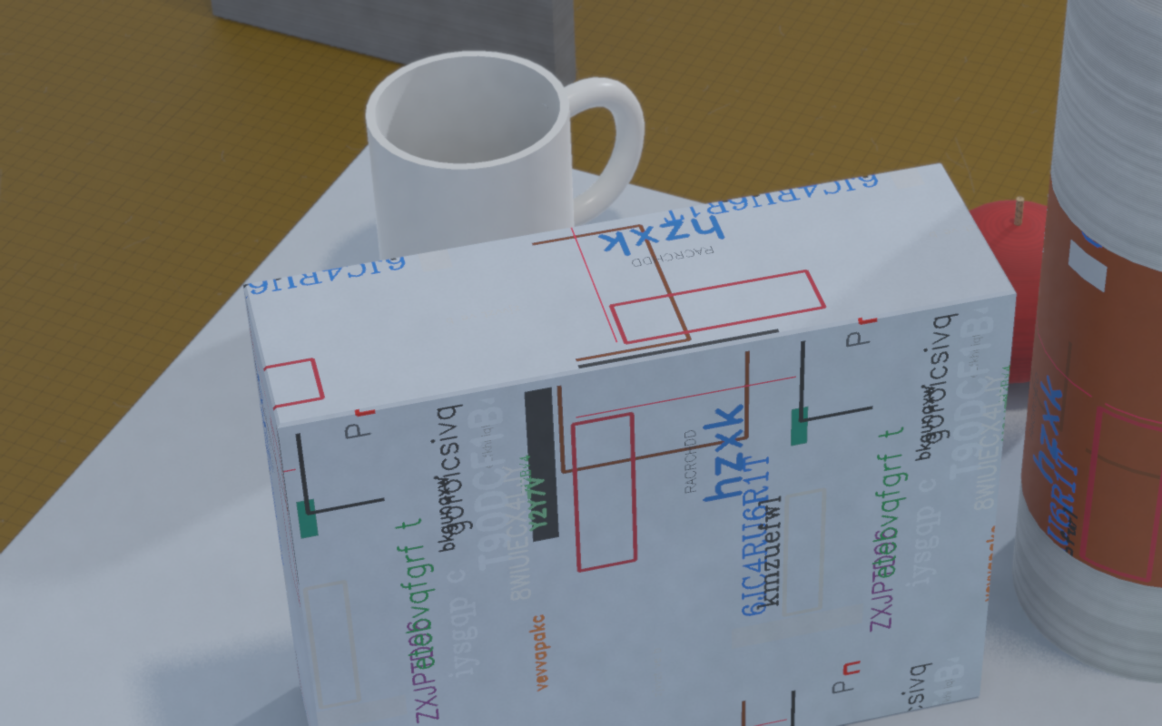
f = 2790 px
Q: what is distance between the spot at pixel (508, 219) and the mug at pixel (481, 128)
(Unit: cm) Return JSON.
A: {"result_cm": 6.4}
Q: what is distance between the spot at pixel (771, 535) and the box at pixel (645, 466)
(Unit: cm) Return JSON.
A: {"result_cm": 5.0}
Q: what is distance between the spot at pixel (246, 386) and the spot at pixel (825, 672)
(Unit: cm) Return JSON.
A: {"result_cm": 24.8}
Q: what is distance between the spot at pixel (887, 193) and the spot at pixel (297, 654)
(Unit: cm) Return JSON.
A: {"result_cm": 22.2}
